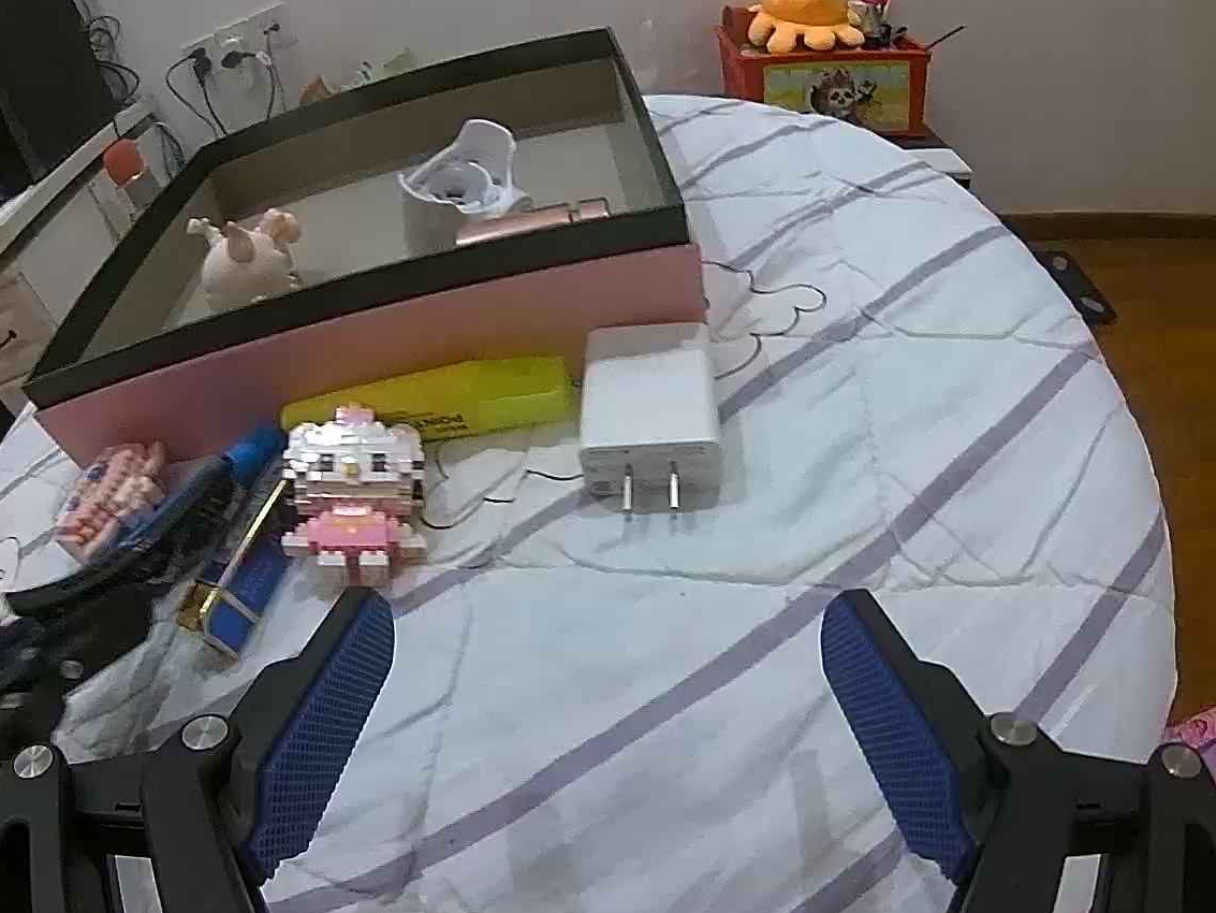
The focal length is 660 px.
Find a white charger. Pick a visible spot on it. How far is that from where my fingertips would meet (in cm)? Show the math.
Where the fingertips would meet: pixel (608, 609), depth ≈ 12.9 cm
White charger: pixel (648, 404), depth ≈ 18.6 cm
Ahead = object depth - fingertip depth = 18.6 - 12.9 = 5.7 cm
Right of the fingertips ≈ 1.2 cm
Down from the fingertips ≈ -4.3 cm
Total distance = √(ahead² + right² + down²) = √(5.7² + 1.2² + (-4.3)²) = 7.2 cm
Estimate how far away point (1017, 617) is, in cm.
13.8
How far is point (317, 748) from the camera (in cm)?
7.9
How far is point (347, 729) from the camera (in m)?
0.090
